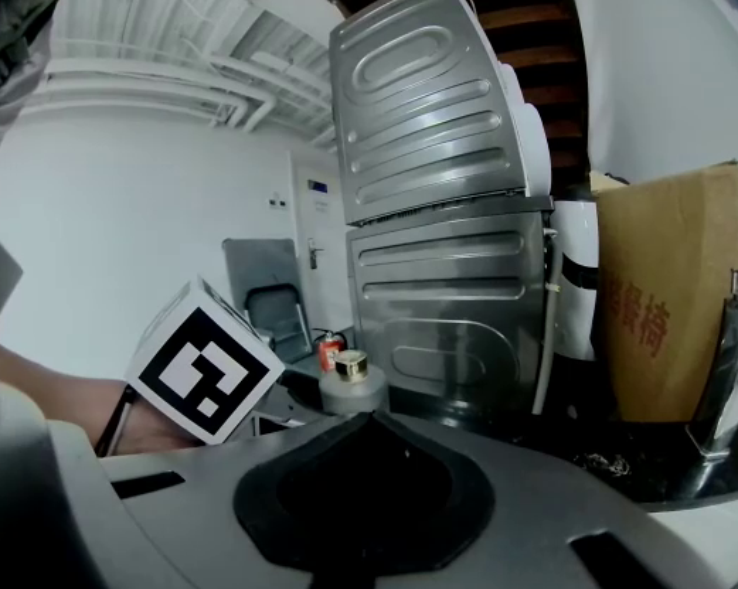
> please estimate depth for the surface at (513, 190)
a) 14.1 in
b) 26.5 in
a
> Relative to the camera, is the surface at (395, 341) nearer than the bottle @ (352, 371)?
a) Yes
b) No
b
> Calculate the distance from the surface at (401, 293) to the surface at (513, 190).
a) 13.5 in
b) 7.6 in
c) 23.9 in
a
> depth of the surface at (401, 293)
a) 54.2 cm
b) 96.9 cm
a
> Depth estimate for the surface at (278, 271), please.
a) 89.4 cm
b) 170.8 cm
b
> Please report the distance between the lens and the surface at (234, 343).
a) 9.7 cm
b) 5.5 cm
a
